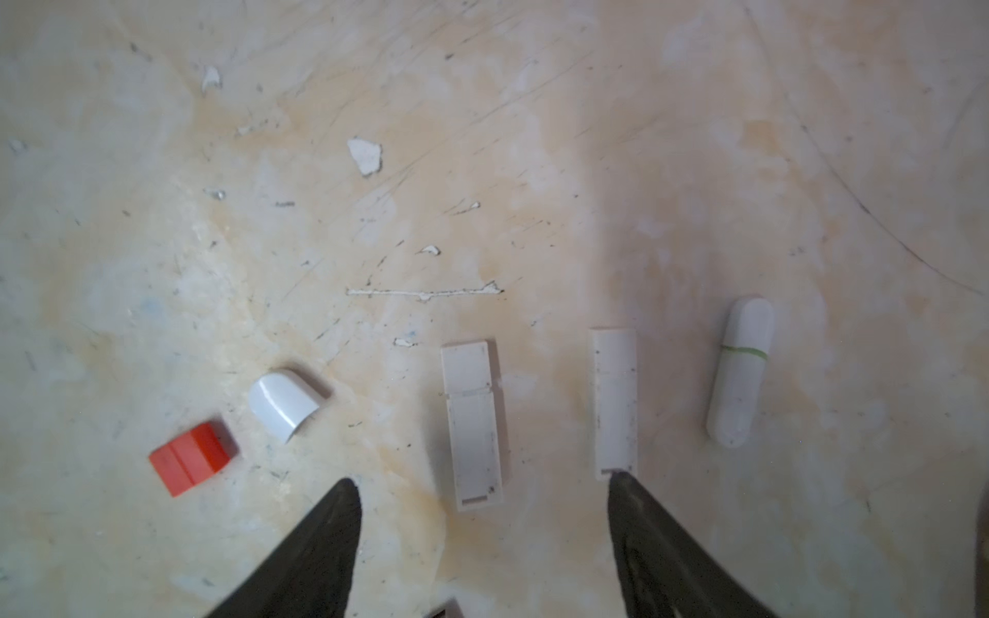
The white block at pixel 465,359 sits 130 millimeters from the camera.
The left/right gap between the gripper fingers and the white block at pixel 465,359 measures 7 millimeters to the left.
To line up on the white block at pixel 465,359, the camera view shows the gripper should go up.
